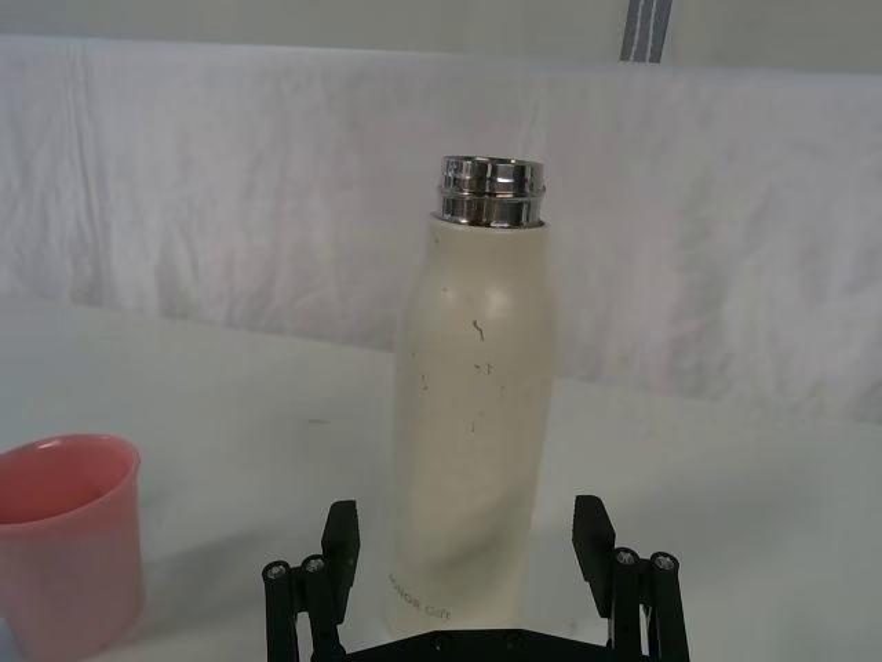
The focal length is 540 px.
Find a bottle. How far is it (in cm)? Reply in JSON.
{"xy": [476, 341], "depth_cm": 19.2}
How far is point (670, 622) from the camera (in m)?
0.137
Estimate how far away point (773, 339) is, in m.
0.576
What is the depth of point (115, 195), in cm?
68.7
